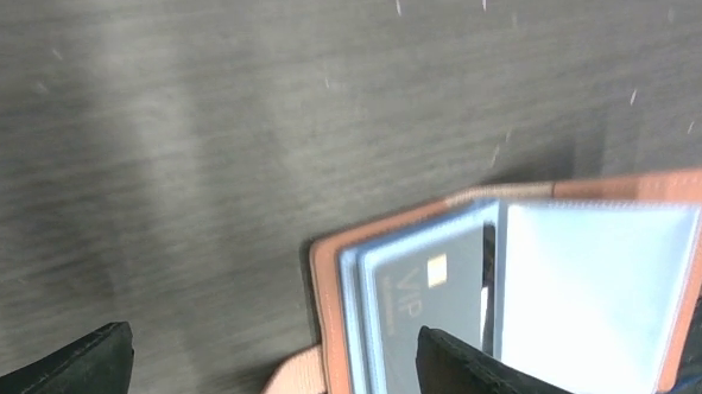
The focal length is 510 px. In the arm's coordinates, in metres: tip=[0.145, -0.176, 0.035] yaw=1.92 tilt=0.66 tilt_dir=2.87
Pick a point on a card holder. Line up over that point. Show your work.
Card holder: at (314, 372)
Going straight down, the gripper lands at: (237, 300)
Error right in the image ≈ 0.030 m
Error up in the image ≈ -0.034 m
Image right, in the arm's axes = (cos(yaw), sin(yaw)) = (cos(1.92), sin(1.92)) = (-0.342, 0.940)
Image up, in the arm's axes = (-sin(yaw), cos(yaw)) = (-0.940, -0.342)
Move = error right × image right + error up × image up = 0.030 × (-0.342, 0.940) + (-0.034) × (-0.940, -0.342) = (0.022, 0.040) m
Goal = tip + move = (0.145, -0.176) + (0.022, 0.040) = (0.167, -0.136) m
Length of the move = √(0.022² + 0.040²) = 0.046 m
Lined up to begin with (within 0.02 m)? 0.046 ≥ 0.02, so no
